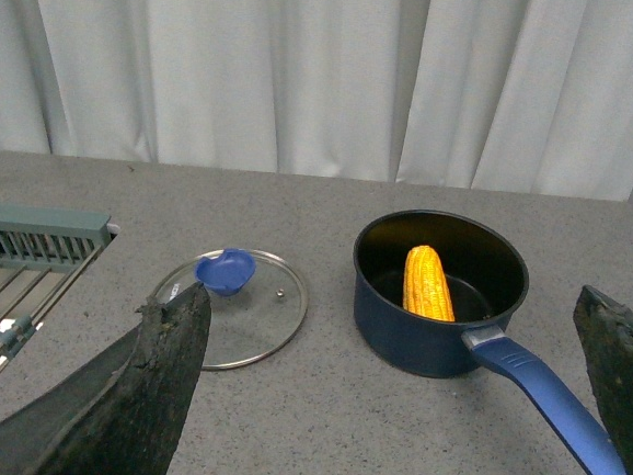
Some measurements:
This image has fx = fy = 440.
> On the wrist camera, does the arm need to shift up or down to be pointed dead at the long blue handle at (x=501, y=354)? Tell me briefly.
Go down.
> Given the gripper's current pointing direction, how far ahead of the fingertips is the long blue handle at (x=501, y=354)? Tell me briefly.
Estimated 16.0 centimetres.
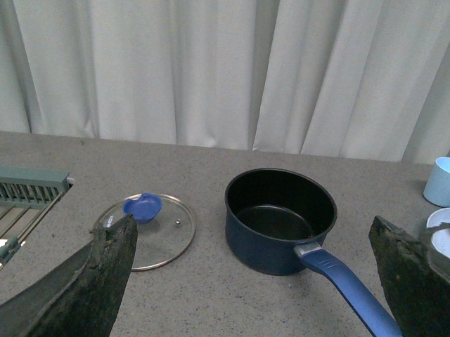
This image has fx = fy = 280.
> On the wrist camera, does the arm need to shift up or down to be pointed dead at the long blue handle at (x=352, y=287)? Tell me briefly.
Go down.
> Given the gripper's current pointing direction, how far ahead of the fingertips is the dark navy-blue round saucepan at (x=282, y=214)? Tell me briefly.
Estimated 32.9 centimetres.
